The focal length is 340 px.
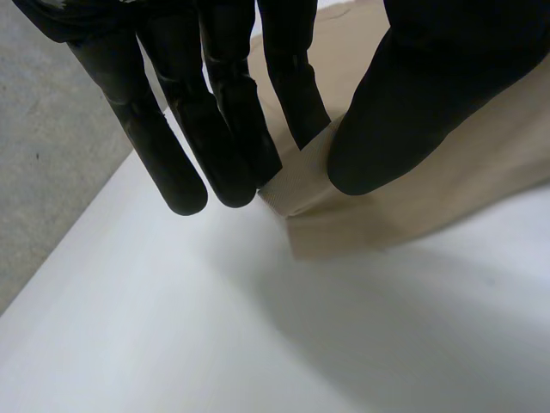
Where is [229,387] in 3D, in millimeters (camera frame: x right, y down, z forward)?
(-24, 94, 177)

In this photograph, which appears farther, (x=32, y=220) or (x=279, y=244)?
(x=32, y=220)

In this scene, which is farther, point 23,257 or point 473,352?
point 23,257

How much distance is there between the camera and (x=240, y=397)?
0.558 feet

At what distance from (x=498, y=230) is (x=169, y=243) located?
9.96 inches

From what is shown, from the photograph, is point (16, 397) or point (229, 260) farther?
point (16, 397)

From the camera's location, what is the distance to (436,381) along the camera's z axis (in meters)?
0.125

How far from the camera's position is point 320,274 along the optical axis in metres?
0.182

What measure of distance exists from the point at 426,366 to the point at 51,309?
0.422 m

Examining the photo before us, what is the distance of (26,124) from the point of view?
0.486m

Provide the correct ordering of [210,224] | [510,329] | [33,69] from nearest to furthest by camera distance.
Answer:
[510,329] < [210,224] < [33,69]

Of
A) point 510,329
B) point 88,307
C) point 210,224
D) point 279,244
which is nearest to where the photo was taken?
point 510,329

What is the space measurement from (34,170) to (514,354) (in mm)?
598

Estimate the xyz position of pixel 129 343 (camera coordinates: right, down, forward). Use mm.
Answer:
(-113, 103, 258)

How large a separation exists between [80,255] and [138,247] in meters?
0.155

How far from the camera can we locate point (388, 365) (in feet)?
0.453

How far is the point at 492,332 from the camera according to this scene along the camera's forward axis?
0.123m

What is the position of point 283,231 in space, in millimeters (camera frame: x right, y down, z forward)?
(5, 14, 220)

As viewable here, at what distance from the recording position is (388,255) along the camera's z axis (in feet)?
0.540

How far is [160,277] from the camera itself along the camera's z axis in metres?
0.284

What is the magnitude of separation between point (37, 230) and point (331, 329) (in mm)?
534

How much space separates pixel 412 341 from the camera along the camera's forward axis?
0.451 ft

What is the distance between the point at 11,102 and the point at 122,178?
176mm
